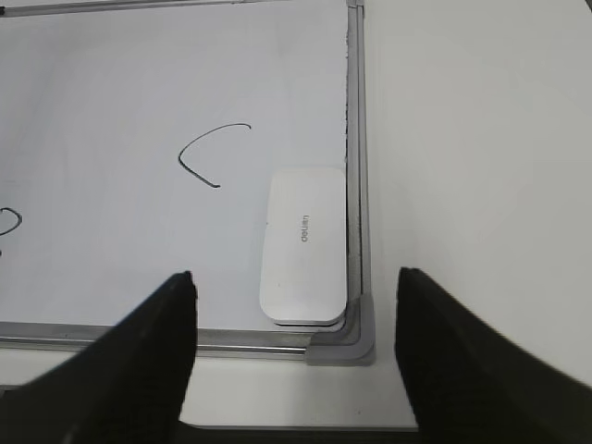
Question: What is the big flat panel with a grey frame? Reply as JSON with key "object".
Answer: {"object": "whiteboard"}

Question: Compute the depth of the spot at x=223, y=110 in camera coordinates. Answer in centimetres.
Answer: 45.9 centimeters.

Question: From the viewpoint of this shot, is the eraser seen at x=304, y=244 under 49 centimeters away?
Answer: Yes.

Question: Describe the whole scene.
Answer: A grey-framed whiteboard lies on a pale surface, with a white rounded block resting near its lower right corner. There are a couple of dark curved marker strokes on the board. Two blurry black gripper fingers reach in from the bottom of the view.

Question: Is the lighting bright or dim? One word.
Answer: Bright

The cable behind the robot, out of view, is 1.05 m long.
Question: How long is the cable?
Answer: 1.05 m

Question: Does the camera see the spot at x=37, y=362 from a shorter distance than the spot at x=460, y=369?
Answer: No.

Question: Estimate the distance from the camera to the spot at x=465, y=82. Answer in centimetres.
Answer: 46.7 centimeters.

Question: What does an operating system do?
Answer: It manages a computer's hardware and lets other programs run on it.

